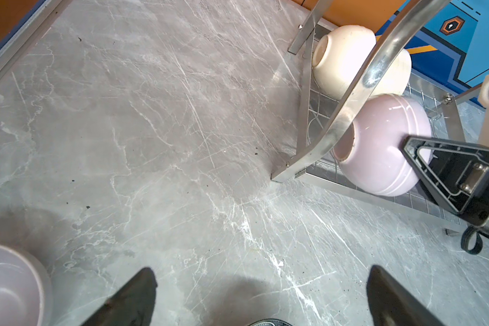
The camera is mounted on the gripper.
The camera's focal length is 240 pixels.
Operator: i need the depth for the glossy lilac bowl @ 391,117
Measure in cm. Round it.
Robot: 24
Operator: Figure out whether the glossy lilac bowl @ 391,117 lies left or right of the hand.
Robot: right
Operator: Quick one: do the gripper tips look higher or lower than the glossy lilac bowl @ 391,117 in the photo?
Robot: lower
